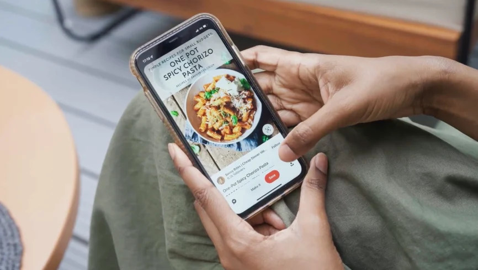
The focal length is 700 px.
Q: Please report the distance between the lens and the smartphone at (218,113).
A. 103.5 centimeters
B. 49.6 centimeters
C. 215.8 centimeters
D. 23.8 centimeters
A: B
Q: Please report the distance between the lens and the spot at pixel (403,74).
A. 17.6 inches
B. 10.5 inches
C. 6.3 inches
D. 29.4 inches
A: A
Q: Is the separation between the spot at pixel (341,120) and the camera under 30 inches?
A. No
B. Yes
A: B
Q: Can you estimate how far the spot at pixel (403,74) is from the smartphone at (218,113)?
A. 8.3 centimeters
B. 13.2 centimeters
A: B
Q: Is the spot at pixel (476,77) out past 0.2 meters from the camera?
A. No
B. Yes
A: B
